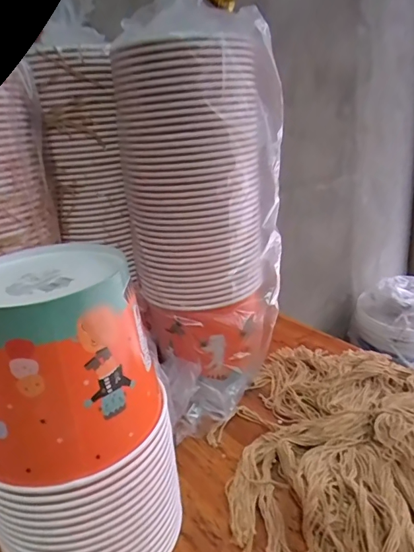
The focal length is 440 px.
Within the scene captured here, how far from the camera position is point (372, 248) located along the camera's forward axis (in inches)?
60.06

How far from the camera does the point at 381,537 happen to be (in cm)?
37.3

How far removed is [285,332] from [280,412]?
19.5 cm

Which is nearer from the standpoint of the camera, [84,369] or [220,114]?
[84,369]

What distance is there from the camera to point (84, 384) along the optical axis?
302mm

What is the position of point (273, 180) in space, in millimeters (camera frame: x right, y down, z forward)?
(82, -118, 543)

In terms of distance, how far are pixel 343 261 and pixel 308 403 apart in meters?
1.031

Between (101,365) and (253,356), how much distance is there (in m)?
0.315

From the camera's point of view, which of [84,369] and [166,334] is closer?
[84,369]

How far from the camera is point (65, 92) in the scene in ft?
1.727

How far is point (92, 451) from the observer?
0.315 m

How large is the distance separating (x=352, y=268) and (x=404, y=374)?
1.021m

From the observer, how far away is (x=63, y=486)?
0.312m

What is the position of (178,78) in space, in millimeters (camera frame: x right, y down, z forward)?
(-30, -205, 457)

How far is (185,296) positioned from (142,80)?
25.1 centimetres

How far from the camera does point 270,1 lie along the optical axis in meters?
1.077

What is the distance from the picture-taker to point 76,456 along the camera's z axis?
310 mm

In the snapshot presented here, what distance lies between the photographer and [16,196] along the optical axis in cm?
48.8

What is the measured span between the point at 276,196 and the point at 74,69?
288 millimetres

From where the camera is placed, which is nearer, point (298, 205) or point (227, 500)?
point (227, 500)

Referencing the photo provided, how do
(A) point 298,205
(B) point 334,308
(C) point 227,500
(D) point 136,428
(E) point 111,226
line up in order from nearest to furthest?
(D) point 136,428
(C) point 227,500
(E) point 111,226
(A) point 298,205
(B) point 334,308

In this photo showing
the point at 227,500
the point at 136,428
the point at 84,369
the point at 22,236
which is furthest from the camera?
the point at 22,236

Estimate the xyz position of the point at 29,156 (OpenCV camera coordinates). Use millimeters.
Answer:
(-201, -135, 491)
